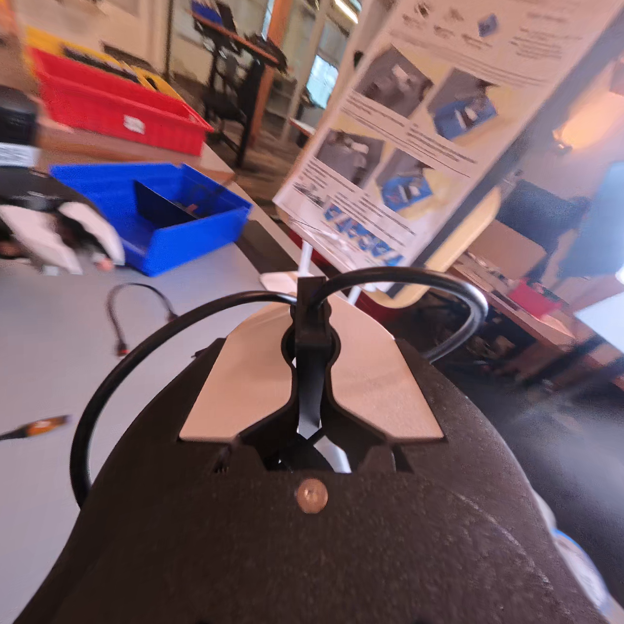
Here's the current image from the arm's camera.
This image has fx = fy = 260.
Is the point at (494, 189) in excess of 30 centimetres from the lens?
yes
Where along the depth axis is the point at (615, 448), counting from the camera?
Approximately 140.7 centimetres.
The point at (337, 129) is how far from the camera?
About 46.3 centimetres.
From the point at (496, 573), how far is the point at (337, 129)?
Looks like 55.7 centimetres.
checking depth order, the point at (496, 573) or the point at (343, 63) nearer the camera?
Closer: the point at (496, 573)
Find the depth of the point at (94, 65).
Its depth is about 83.8 centimetres.
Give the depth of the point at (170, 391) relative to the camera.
I'd say 7.5 centimetres.
